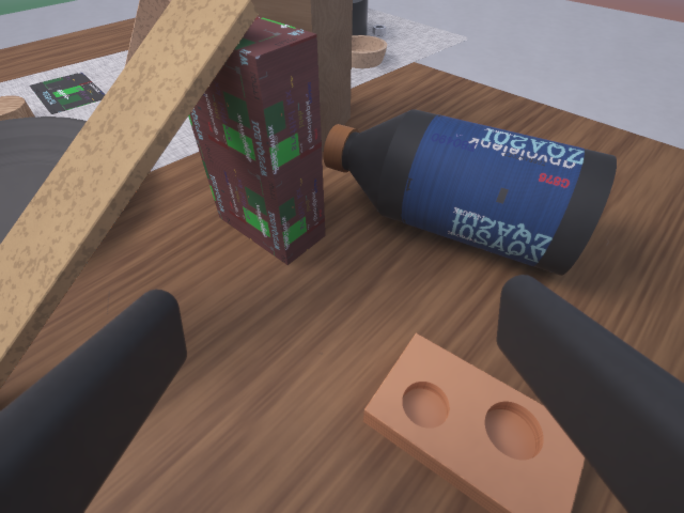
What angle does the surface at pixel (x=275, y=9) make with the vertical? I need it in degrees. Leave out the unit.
0
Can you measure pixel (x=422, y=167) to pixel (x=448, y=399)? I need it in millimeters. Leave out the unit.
120
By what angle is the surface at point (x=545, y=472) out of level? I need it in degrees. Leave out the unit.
0
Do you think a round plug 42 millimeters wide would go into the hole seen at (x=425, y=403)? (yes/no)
No.
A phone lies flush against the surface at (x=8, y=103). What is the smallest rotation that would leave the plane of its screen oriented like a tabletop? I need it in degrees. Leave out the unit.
0
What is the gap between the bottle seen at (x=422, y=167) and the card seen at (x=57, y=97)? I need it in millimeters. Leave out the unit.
278
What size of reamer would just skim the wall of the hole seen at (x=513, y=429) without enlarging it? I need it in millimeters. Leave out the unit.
23
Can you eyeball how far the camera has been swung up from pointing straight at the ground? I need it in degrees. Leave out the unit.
43
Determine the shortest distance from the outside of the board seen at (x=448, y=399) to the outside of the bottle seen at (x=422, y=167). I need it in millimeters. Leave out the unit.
68
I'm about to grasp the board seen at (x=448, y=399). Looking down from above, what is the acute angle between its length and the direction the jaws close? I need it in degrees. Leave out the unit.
38
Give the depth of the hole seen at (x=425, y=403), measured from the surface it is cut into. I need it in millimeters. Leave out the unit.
7
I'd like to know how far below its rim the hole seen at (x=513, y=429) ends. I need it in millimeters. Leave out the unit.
9
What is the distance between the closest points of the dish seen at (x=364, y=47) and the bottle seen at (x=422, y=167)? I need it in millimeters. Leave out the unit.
209
